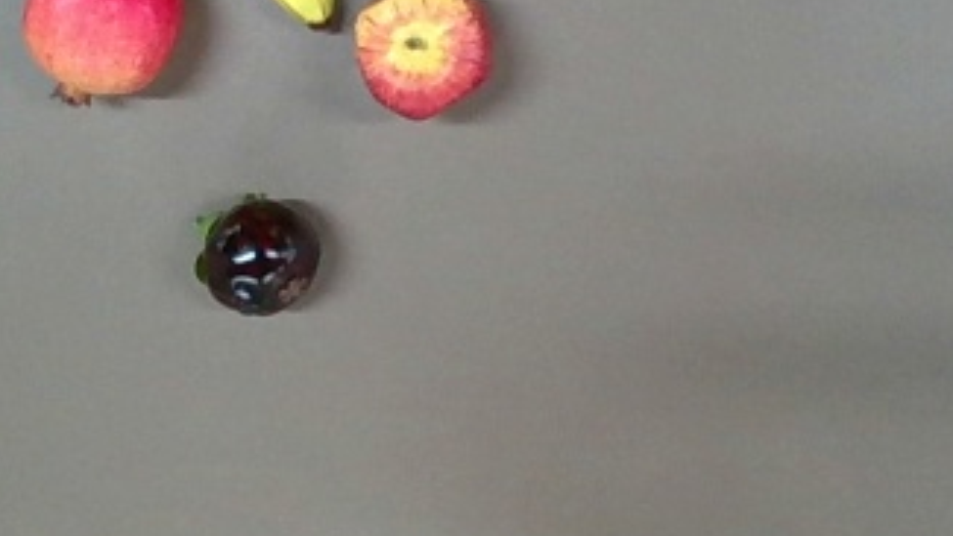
If the robot was trying to centre the small dark fruit at (256,265), did its aim overshoot to the left?
no
If the small dark fruit at (256,265) started tipping sideways toward the plain red round fruit at (107,7), which side of the small dark fruit at (256,265), right or left as the camera sees it, would need a brace?
left
